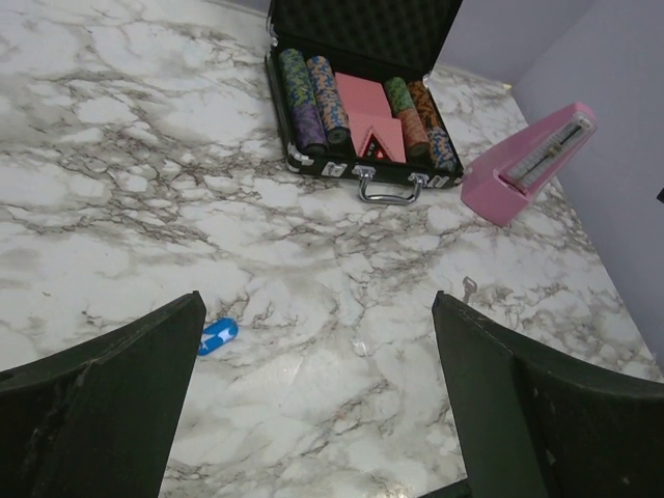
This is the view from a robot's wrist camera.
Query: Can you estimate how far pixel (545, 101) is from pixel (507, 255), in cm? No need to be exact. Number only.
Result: 49
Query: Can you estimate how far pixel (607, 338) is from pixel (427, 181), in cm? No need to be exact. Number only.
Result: 42
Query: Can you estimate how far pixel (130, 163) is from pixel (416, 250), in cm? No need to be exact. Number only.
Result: 37
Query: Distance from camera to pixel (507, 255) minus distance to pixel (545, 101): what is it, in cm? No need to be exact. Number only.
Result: -27
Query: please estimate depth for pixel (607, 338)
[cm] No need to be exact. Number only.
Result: 68
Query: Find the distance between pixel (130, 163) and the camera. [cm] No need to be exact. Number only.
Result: 43
